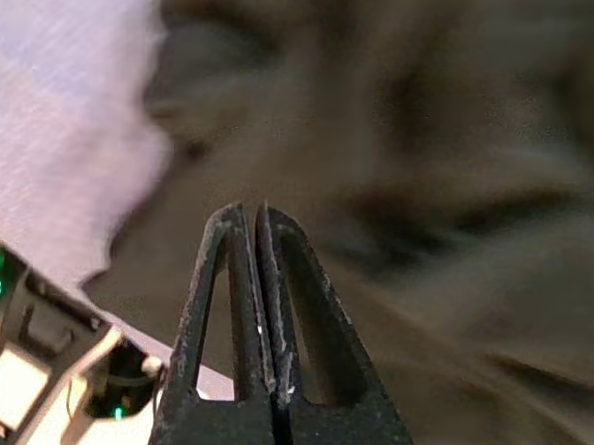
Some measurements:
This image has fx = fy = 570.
### camera to the spot at <418, 213> distance pls
In this image, the depth of the spot at <418, 213> is roughly 16.5 cm.

### How far does the spot at <159, 119> lie from the point of view of this shot?
In camera coordinates, the spot at <159, 119> has a depth of 16.3 cm.

### quick q: the spot at <582, 169> under 20 cm from the cam?
Yes.

### Depth of the spot at <572, 321> from the viewer?
From where the picture was taken, the spot at <572, 321> is about 17.3 cm away.

